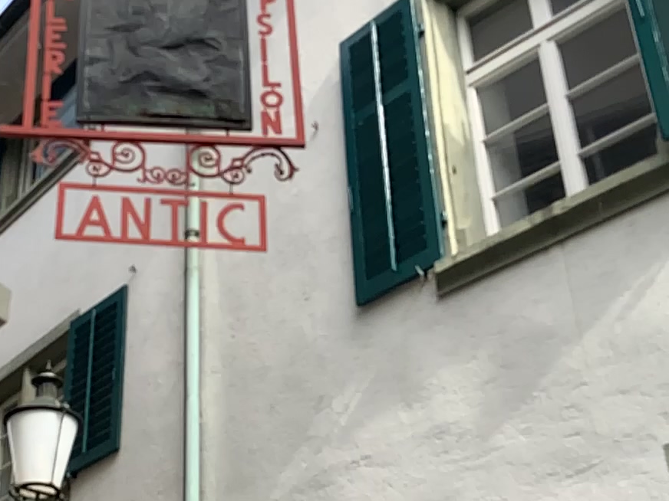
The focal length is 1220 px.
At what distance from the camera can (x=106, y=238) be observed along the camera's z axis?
2523mm

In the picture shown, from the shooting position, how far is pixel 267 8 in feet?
9.37

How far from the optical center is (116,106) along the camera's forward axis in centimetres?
267

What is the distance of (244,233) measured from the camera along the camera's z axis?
2.61m
